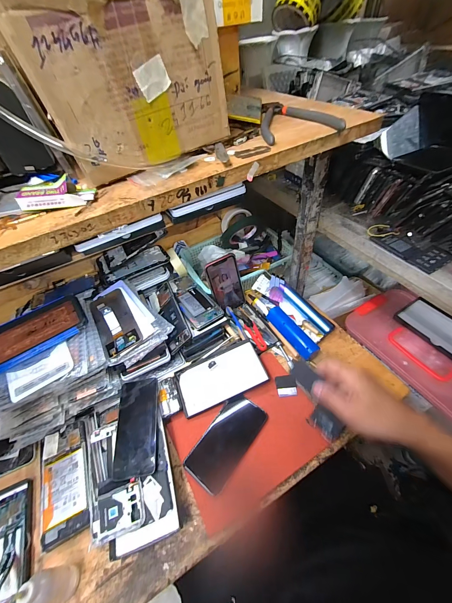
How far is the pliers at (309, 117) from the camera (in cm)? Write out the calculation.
Edges: (261, 135), (343, 119)
Actual size across the line of sight ≈ 11.0 cm
Apparent size = sqrt((343 - 261)^2 + (135 - 119)^2) = 84 px
Focal length ≈ 260 px
Distance from the camera = focal length * actual size / apparent size = 260 * 11.0 / 84 = 34.0 cm
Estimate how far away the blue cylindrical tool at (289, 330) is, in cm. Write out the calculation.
Edges: (269, 310), (314, 356)
Actual size across the line of sight ≈ 14.1 cm
Apparent size = sqrt((314 - 269)^2 + (356 - 310)^2) = 64 px
Distance from the camera = focal length * actual size / apparent size = 260 * 14.1 / 64 = 57.3 cm
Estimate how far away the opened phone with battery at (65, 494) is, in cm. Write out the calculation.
Edges: (65, 428), (65, 541)
Actual size across the line of sight ≈ 18.8 cm
Apparent size = 541 - 428 = 113 px
Distance from the camera = focal length * actual size / apparent size = 260 * 18.8 / 113 = 43.3 cm
